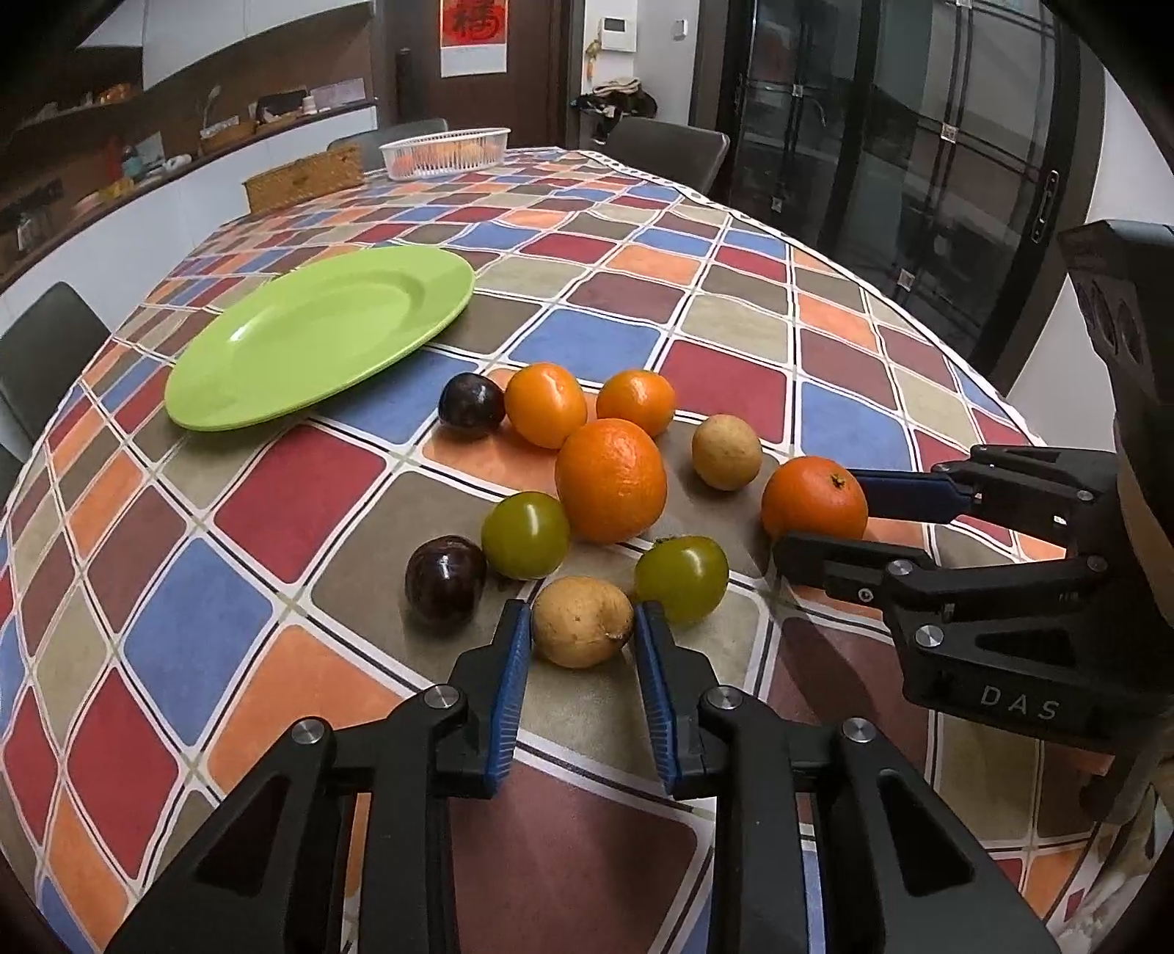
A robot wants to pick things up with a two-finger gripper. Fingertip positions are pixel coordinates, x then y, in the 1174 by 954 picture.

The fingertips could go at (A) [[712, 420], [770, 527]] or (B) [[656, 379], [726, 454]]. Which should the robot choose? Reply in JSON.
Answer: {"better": "A", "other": "finger_hits_object"}

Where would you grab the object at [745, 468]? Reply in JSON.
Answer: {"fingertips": [[669, 456], [770, 481]]}

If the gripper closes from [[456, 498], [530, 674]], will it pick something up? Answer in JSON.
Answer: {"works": true}

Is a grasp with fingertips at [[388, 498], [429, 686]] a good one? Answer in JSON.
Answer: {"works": false, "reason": "slips"}

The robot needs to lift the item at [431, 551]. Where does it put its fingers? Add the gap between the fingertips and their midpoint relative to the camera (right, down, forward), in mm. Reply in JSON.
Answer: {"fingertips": [[532, 604], [548, 465]], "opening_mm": 56, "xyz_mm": [-13, 9, 148]}

